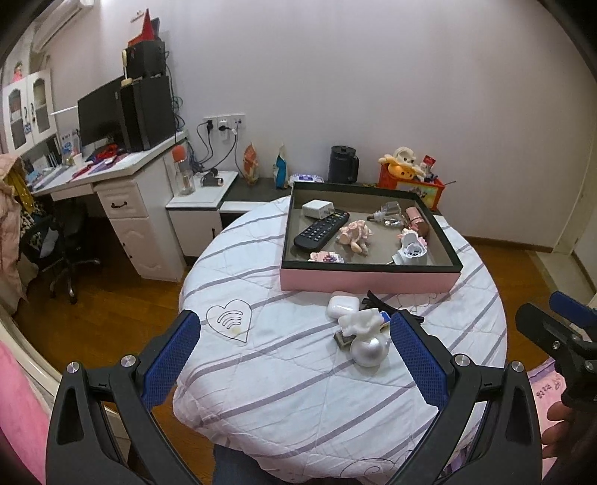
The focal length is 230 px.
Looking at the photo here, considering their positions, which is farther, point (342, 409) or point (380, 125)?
point (380, 125)

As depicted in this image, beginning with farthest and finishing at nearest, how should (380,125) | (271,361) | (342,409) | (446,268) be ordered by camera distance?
(380,125), (446,268), (271,361), (342,409)

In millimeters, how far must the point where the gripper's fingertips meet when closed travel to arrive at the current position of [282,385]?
152

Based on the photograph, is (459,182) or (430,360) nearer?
(430,360)

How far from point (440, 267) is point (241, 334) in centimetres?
29.2

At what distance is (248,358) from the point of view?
0.246m

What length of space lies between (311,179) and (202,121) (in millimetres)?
714

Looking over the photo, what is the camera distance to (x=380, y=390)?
0.212 meters

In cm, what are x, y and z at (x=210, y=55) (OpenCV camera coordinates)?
(-43.5, -100.0, 84.3)

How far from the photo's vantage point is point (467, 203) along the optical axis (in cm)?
128.7

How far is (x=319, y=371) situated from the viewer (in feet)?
0.773

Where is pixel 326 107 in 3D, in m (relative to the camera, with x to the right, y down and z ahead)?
(0.175, -0.716, 1.033)

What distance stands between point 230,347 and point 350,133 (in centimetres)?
118.7

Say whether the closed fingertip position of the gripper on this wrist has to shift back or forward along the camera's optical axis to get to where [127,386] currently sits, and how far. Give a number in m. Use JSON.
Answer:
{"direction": "back", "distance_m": 0.082}

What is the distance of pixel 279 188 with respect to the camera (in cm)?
119.4

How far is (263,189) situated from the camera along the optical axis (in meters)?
1.190

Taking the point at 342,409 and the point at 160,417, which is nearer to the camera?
the point at 342,409

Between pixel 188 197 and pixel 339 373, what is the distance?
1101 mm

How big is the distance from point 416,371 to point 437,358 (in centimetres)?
1.4

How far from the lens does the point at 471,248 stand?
395 millimetres

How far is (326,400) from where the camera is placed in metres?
0.208

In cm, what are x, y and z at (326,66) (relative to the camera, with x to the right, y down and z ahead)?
(16.7, -89.2, 88.6)

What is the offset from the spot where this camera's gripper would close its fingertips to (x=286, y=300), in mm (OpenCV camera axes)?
(-8, 42, 182)

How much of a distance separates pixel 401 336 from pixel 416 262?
0.258 meters

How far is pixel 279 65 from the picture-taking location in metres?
0.897

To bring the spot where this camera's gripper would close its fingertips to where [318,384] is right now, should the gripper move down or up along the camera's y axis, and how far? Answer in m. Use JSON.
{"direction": "down", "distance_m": 0.121}

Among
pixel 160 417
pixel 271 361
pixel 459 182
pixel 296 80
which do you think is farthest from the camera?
pixel 459 182
